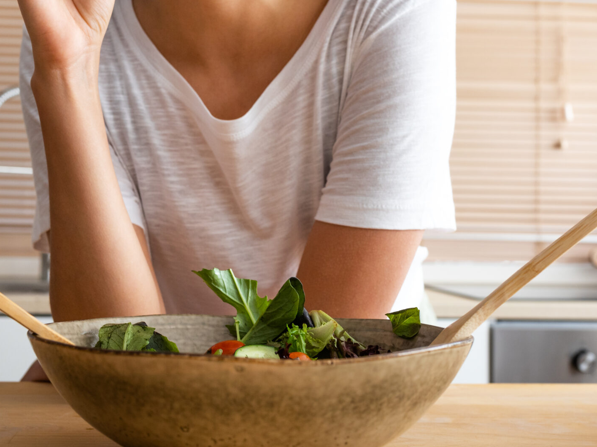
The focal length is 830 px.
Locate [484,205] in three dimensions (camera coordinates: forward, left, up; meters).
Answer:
(2.77, -0.61, 0.06)

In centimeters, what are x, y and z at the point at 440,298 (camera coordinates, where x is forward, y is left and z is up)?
(214, -36, -19)

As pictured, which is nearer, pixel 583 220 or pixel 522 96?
pixel 583 220

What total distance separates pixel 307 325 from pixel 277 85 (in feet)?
1.78

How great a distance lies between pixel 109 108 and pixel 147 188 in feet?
0.43

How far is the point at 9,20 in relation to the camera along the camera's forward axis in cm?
258

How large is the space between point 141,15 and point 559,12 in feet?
6.40

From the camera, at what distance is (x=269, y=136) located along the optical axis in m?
1.13

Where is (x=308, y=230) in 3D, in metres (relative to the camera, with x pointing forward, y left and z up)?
(1.16, -0.01, -0.01)

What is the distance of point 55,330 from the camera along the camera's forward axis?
588 millimetres

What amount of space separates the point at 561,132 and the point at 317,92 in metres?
1.89

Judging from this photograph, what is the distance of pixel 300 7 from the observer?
117 centimetres

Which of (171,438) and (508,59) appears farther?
(508,59)

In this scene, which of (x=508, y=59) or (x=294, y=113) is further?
(x=508, y=59)

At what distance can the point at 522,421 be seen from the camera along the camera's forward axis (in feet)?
2.51

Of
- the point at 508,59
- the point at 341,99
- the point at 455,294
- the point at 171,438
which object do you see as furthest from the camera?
the point at 508,59

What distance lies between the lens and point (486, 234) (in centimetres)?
277

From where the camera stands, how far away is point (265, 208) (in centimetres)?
116

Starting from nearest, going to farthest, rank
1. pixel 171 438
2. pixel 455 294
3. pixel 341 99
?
1. pixel 171 438
2. pixel 341 99
3. pixel 455 294

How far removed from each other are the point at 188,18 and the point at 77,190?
0.38m

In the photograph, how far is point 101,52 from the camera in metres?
1.20

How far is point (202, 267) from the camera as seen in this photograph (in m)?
1.22

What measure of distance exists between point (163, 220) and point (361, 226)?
34 centimetres
